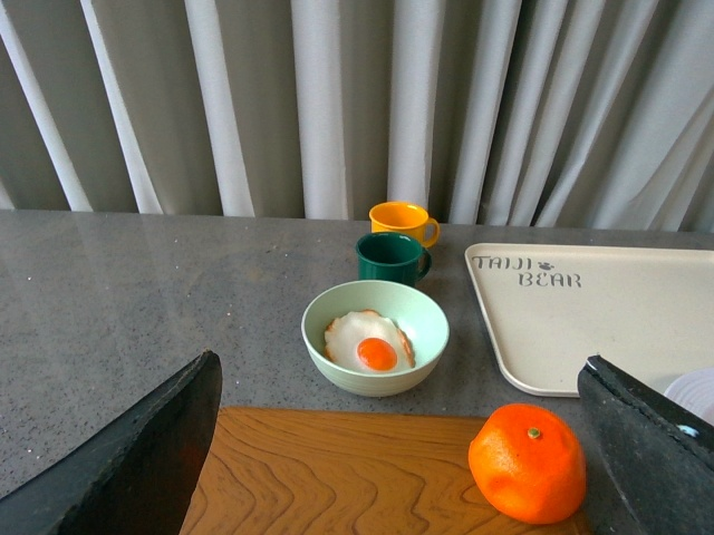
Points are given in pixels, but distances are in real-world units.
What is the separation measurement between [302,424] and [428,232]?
33.8cm

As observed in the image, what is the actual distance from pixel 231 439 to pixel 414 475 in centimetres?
13.8

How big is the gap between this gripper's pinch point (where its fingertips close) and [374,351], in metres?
0.30

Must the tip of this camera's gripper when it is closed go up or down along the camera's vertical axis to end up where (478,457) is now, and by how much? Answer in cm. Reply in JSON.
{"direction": "down", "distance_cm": 9.9}

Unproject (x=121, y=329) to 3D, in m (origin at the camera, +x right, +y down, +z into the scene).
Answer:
(-0.246, 0.058, 0.463)

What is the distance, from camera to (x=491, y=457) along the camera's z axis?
0.28 m

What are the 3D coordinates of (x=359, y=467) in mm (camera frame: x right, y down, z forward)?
(3, 139, 317)

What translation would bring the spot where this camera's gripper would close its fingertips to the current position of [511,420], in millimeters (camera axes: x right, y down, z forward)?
(93, 75, 190)

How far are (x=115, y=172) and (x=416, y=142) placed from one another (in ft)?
1.54

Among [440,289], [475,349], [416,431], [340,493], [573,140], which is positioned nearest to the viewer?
[340,493]

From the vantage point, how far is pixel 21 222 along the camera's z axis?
2.230 feet

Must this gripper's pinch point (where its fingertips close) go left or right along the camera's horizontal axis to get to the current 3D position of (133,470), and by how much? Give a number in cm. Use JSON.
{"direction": "left", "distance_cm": 4.3}

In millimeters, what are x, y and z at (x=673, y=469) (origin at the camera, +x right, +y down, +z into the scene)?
(53, 33, 73)

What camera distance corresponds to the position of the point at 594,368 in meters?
0.10

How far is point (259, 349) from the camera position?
1.438ft

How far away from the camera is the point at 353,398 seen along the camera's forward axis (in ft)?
1.26

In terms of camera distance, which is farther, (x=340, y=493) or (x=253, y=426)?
(x=253, y=426)

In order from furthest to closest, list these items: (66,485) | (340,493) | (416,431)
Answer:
(416,431), (340,493), (66,485)

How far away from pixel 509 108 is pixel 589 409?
57.4cm

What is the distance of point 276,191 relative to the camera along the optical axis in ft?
2.29

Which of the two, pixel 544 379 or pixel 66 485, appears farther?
pixel 544 379

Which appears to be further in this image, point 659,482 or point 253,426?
point 253,426

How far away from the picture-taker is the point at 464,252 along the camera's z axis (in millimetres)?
582

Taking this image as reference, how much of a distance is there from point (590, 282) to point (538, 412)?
30.9 cm

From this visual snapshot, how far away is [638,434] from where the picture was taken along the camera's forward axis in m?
0.08

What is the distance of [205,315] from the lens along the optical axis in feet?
1.59

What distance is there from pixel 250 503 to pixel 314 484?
43mm
